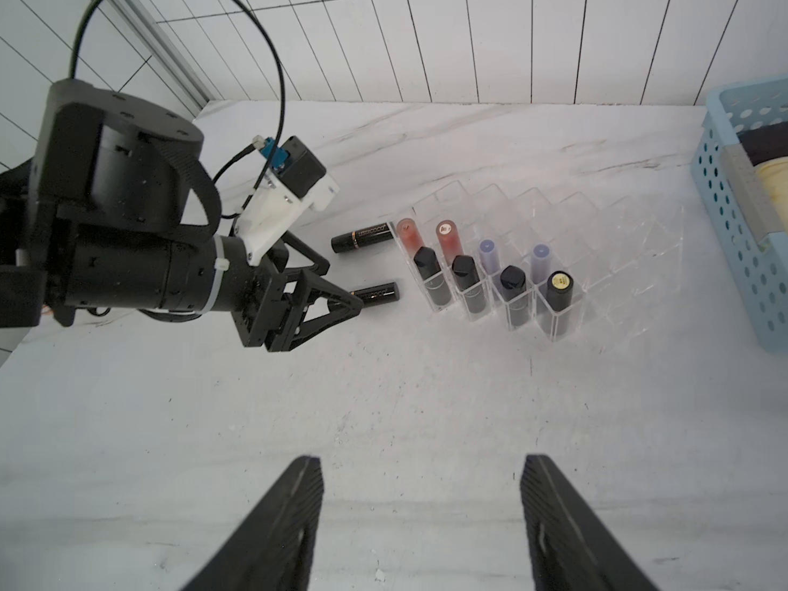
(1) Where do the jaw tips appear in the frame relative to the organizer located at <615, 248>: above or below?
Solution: below
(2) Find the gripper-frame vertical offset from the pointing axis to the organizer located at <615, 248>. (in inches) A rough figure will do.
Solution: 2 down
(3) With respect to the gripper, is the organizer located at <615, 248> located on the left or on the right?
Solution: right
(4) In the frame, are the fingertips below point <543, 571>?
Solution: no
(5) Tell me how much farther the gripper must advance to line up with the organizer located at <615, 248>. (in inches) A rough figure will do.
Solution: 11
